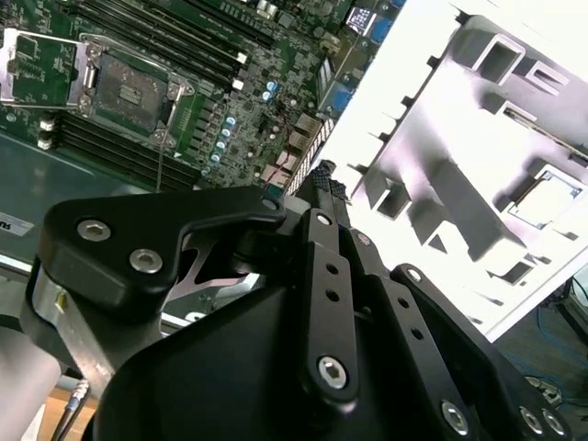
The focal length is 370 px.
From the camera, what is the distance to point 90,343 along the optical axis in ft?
0.22

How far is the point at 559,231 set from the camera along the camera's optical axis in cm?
41.5

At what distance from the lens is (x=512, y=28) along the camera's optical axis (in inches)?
12.02

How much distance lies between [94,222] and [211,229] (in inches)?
1.10

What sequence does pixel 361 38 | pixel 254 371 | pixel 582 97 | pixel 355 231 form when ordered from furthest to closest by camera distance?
pixel 582 97
pixel 361 38
pixel 355 231
pixel 254 371

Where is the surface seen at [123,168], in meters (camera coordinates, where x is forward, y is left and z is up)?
(0.367, 0.171, 0.051)

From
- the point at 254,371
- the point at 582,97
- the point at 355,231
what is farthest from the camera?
the point at 582,97

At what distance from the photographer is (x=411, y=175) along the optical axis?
0.38 m

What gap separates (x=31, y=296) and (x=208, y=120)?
278 mm

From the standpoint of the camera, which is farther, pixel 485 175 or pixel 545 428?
pixel 485 175

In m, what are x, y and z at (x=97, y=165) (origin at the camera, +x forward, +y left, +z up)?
(0.367, 0.197, 0.054)

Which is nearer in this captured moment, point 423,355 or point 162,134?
point 423,355

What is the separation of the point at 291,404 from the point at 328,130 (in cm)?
23.3

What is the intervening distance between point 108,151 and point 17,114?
0.289 feet

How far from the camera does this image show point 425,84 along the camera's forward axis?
1.090 feet

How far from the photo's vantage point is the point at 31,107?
33.9cm

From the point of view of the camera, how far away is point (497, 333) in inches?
19.91

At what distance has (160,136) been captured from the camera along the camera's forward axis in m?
0.35

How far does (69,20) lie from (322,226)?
12.46 inches

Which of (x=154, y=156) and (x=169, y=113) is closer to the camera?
(x=169, y=113)

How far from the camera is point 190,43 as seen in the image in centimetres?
30.5

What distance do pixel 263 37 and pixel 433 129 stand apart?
18.0cm

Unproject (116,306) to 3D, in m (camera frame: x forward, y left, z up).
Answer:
(0.069, 0.034, -0.017)
